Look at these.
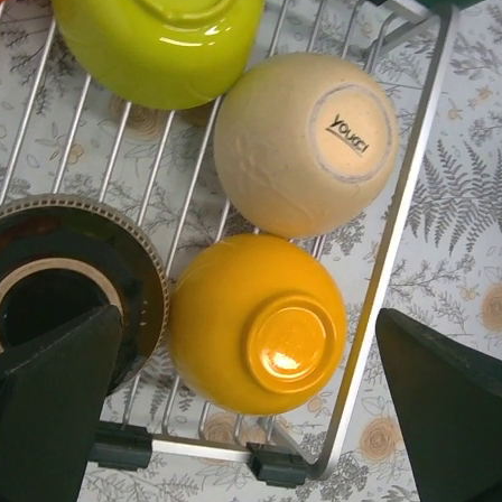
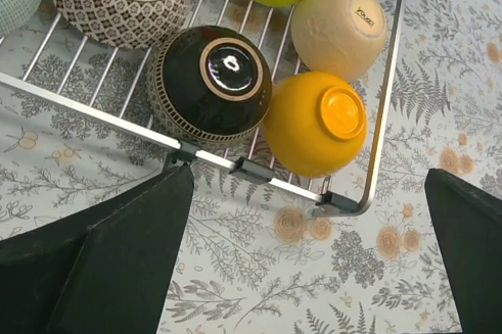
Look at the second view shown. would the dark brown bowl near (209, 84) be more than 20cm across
no

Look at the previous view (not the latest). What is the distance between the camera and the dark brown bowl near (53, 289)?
18cm

